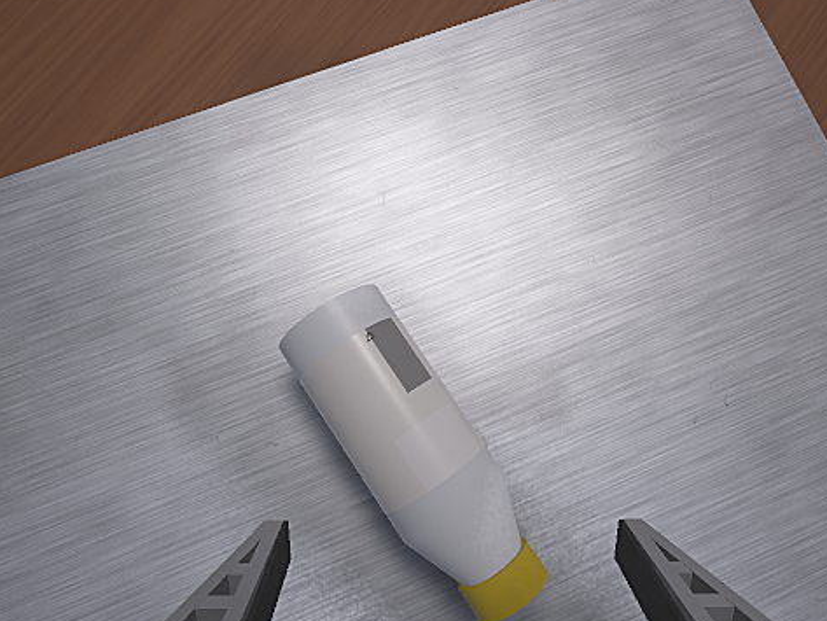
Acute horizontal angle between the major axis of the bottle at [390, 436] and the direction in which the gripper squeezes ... 56°
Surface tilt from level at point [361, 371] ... 3°
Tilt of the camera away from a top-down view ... 13°
